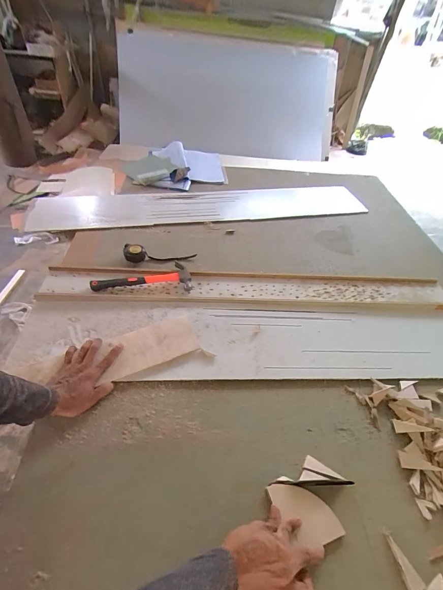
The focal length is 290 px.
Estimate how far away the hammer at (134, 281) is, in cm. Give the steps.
Edges: (89, 281), (191, 280)
Actual size across the view ~ 28.7 cm
Apparent size = sqrt((191 - 89)**2 + (281 - 280)**2) = 102 px
Depth = focal length * actual size / apparent size = 290 * 28.7 / 102 = 81.6 cm
